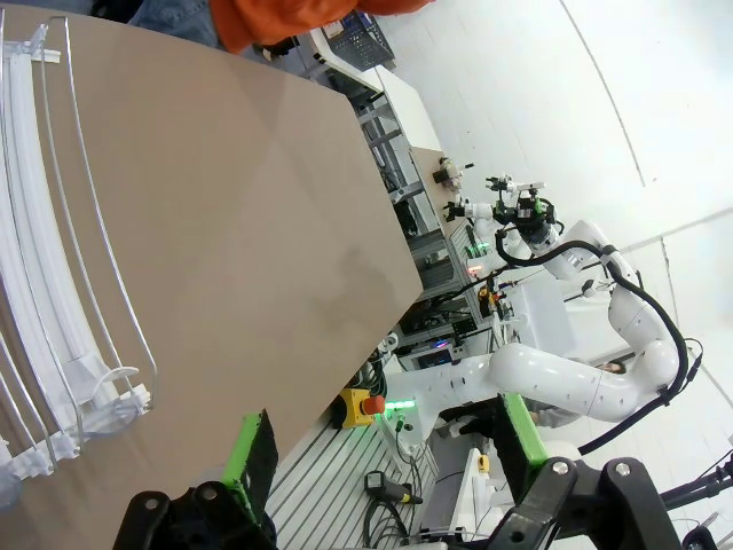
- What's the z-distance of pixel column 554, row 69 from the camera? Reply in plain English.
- Maybe 3.49 metres.
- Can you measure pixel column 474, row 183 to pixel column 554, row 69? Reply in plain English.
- It comes to 1.51 metres.
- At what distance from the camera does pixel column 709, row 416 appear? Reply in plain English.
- I'd say 2.45 metres.
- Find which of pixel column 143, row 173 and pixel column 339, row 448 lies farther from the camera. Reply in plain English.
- Farther: pixel column 339, row 448
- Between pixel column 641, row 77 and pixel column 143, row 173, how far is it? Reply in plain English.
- About 4.59 metres apart.
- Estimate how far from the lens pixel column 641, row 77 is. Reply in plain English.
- The depth is 3.19 metres.
